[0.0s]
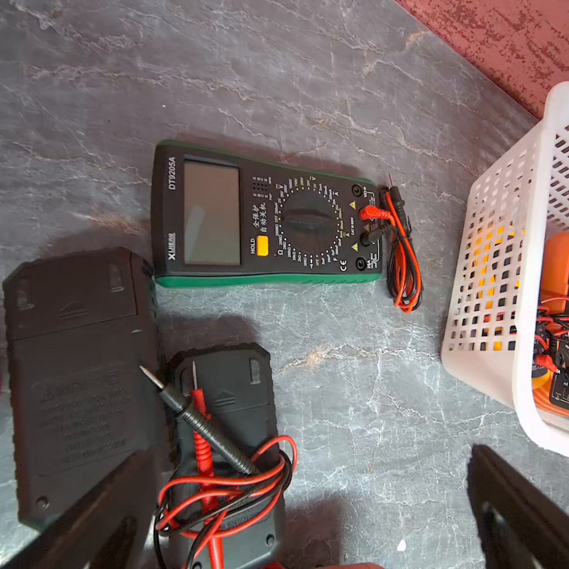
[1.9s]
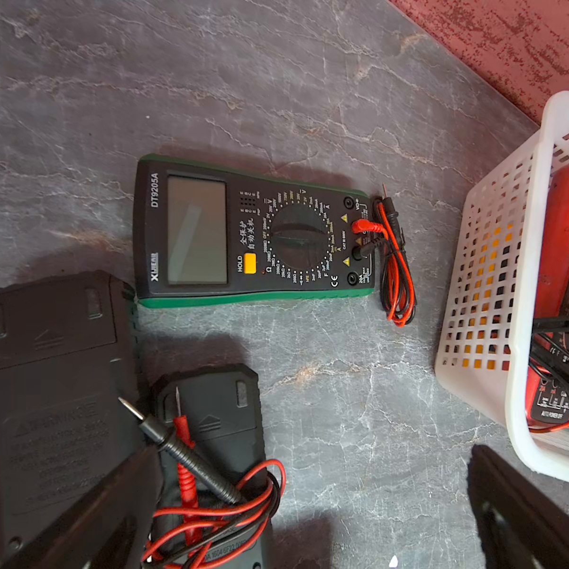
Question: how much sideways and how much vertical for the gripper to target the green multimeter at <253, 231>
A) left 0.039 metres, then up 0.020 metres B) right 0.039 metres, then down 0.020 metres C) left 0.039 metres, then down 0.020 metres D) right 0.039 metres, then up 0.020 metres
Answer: A)

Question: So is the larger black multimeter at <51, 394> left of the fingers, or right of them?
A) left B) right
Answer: A)

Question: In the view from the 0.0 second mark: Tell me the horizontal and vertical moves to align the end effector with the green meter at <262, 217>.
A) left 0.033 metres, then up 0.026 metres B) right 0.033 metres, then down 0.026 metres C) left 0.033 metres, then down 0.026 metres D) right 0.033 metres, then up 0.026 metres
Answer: A)

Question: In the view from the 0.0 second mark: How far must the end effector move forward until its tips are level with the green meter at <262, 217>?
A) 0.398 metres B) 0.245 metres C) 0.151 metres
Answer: C)

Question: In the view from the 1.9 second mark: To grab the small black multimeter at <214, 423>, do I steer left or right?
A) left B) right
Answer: A)

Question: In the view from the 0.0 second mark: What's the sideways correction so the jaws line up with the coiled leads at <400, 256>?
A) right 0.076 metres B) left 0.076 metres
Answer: A)

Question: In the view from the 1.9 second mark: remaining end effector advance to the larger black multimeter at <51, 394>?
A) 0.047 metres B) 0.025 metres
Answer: A)

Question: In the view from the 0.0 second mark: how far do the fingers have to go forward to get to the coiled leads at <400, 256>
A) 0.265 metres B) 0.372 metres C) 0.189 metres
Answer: C)

